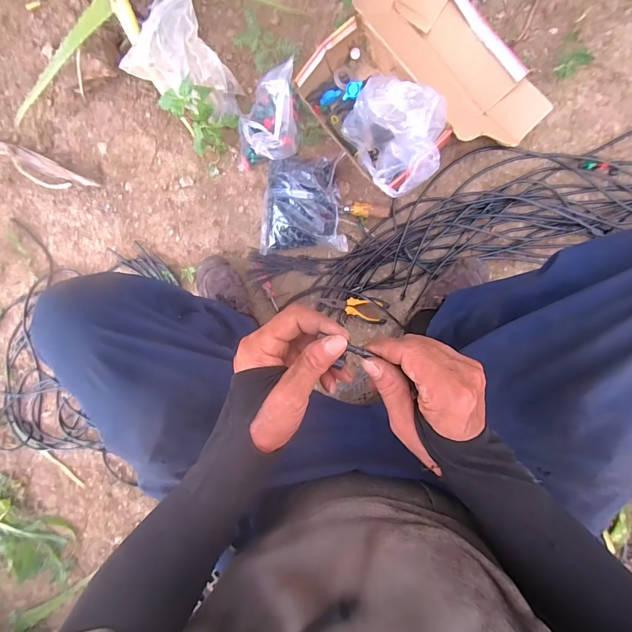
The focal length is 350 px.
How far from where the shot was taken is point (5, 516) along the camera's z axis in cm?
85.2

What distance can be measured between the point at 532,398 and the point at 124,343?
0.411 metres

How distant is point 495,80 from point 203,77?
0.599 m

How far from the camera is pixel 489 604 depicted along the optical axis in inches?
10.41

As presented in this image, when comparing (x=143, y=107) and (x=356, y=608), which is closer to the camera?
(x=356, y=608)

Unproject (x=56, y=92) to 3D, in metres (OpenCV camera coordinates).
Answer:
(-0.598, -0.515, 0.813)

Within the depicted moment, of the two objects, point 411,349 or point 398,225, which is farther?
point 398,225

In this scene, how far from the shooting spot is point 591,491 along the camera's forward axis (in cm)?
33.1

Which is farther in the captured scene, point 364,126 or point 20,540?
point 20,540

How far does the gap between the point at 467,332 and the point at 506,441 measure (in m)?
0.205

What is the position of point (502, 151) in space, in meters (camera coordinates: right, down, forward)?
(0.392, -0.345, 0.741)

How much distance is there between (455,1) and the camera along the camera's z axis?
0.689 meters

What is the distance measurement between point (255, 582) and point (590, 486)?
1.048 feet

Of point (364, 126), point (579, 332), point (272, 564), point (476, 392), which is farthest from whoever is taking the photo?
point (364, 126)

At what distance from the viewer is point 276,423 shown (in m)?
0.247

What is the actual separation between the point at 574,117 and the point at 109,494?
1.307 meters

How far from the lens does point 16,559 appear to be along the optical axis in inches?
32.67

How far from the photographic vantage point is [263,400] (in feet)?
0.805

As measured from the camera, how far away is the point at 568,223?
0.729m

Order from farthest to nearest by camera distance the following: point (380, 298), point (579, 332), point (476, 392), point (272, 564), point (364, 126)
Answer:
1. point (380, 298)
2. point (364, 126)
3. point (579, 332)
4. point (272, 564)
5. point (476, 392)

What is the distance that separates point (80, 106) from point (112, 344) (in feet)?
2.536

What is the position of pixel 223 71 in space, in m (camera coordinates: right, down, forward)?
(-0.194, -0.515, 0.744)

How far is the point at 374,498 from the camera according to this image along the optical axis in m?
0.328
